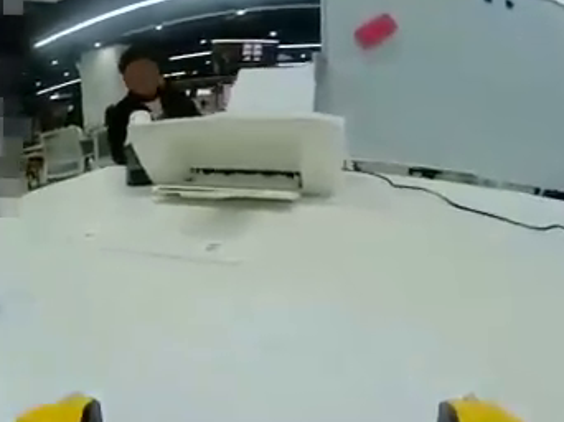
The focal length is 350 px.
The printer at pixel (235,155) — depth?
approx. 26.3 inches
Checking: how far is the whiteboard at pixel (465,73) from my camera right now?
approx. 31.0 inches
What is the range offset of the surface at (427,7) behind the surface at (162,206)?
approx. 7.3 inches
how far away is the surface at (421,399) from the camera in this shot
approx. 6.7 inches
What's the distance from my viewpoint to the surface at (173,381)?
approx. 7.4 inches
